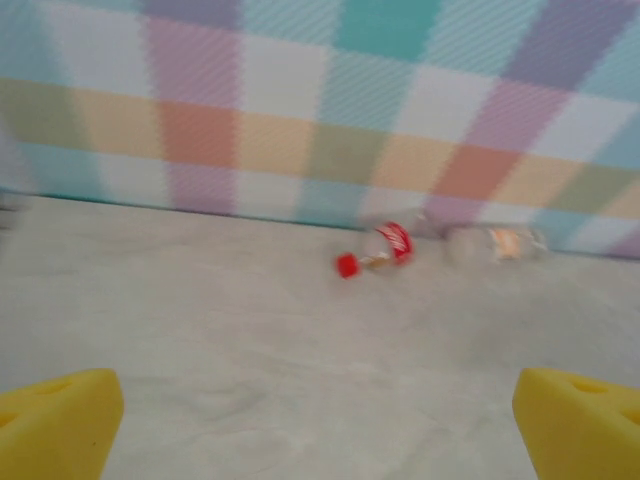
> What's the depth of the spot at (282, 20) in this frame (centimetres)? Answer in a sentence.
The spot at (282, 20) has a depth from the camera of 35 centimetres.
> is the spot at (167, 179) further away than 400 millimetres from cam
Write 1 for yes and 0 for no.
1
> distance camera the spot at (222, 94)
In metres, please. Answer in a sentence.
In camera coordinates, the spot at (222, 94) has a depth of 0.41 metres.
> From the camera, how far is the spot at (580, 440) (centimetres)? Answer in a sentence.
Looking through the camera, the spot at (580, 440) is about 7 centimetres away.
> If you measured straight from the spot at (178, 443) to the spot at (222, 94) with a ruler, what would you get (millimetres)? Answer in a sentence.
The vector from the spot at (178, 443) to the spot at (222, 94) has a length of 356 millimetres.
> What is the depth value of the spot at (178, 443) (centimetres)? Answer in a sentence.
Looking through the camera, the spot at (178, 443) is about 38 centimetres away.
